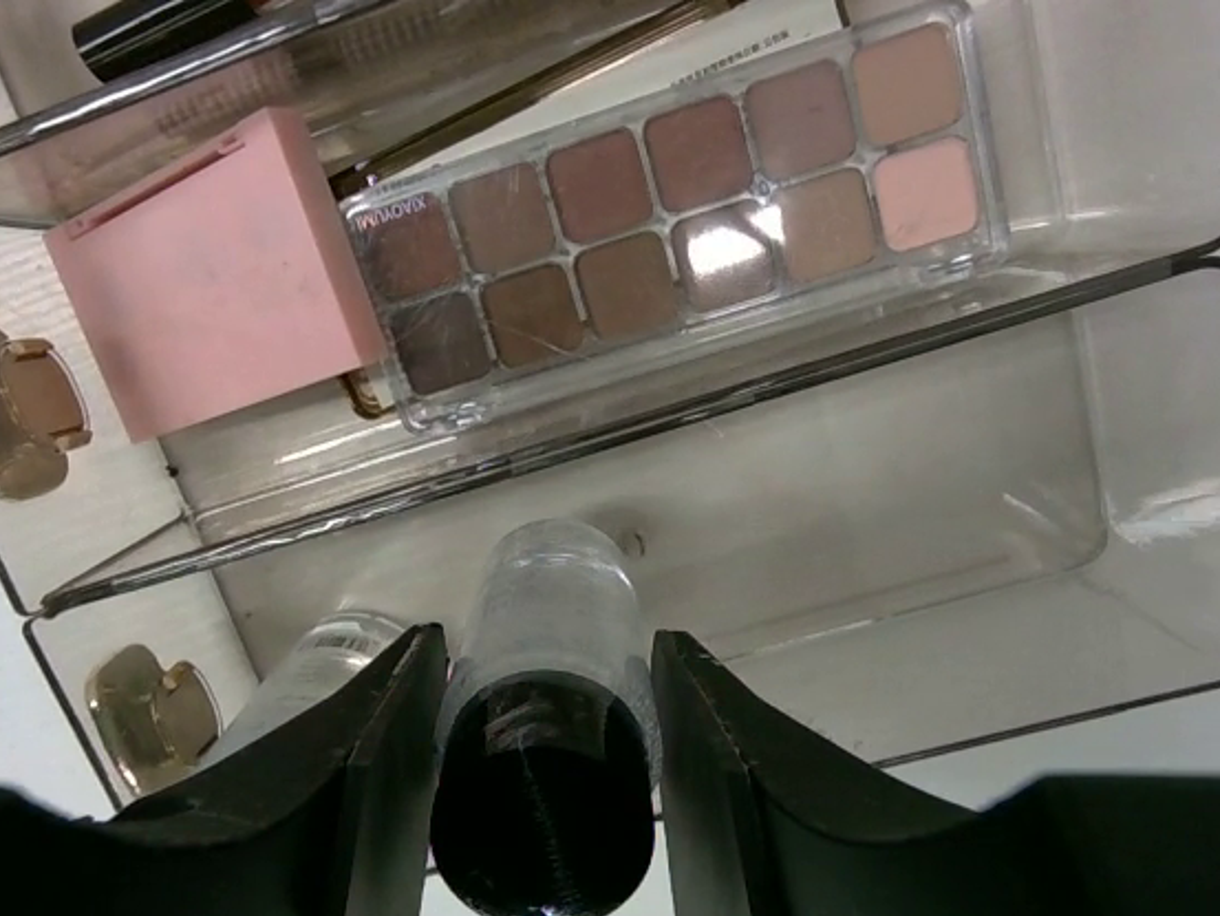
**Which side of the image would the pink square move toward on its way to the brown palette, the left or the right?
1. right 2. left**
1

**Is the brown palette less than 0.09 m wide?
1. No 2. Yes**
2

